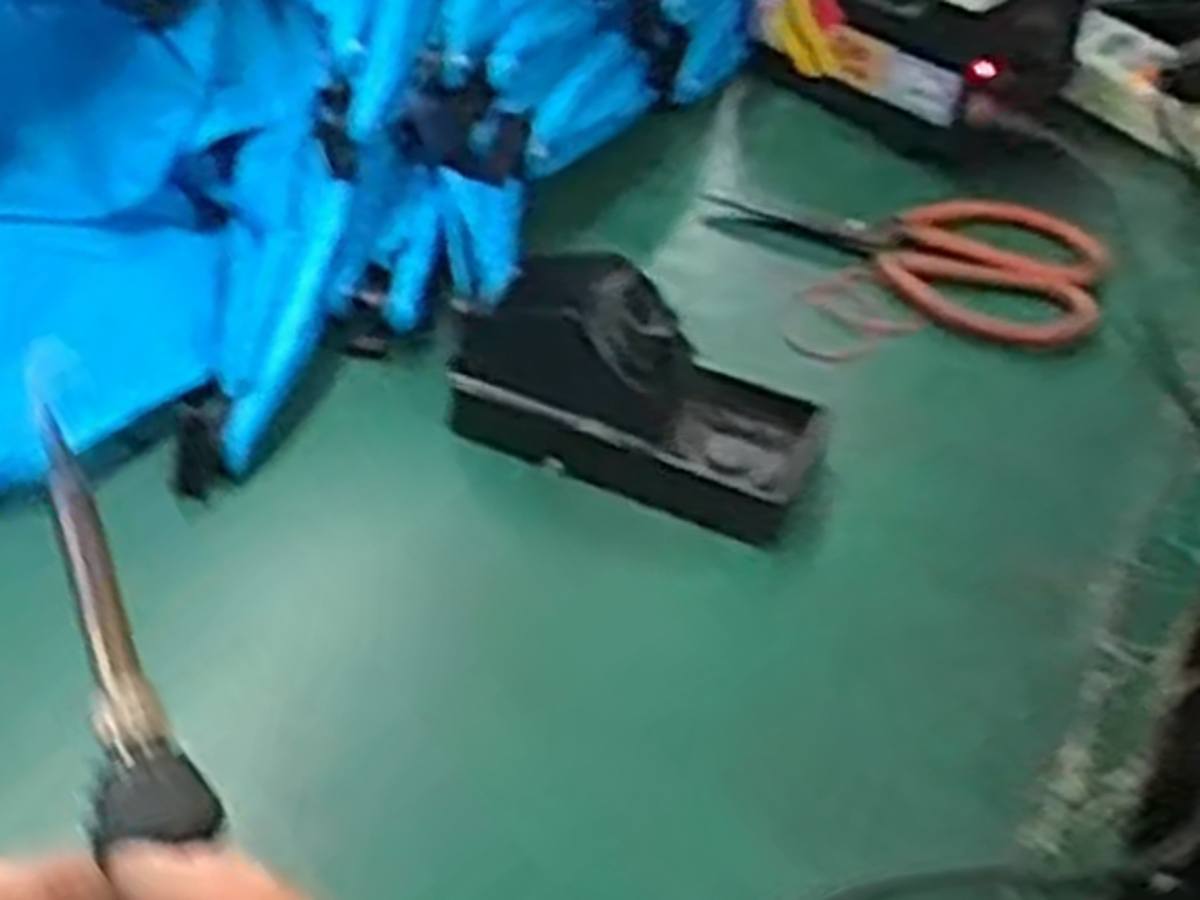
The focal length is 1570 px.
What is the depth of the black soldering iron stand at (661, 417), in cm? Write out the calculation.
Edges: (461, 317), (823, 453)
Actual span ≈ 16.7 cm
Apparent span = sqrt((823 - 461)^2 + (453 - 317)^2) = 387 px
Distance = focal length * actual span / apparent span = 1570 * 16.7 / 387 = 67.7 cm
